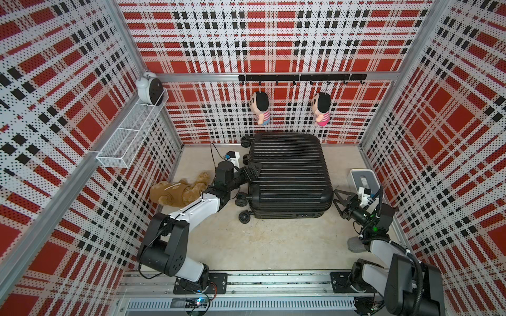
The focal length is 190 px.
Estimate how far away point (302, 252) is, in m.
0.833
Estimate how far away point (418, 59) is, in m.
0.838
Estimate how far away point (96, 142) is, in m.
0.648
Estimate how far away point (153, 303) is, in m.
0.711
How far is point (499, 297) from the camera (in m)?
0.558
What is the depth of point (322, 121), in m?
1.010
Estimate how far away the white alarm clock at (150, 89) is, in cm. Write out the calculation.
Edge pixels: (137, 92), (163, 86)
Real size ≈ 11.9 cm
Apparent size = √((163 - 137)² + (92 - 86)²) = 27 px
Depth = focal length · real size / apparent size = 190 · 11.9 / 27 = 83.7 cm
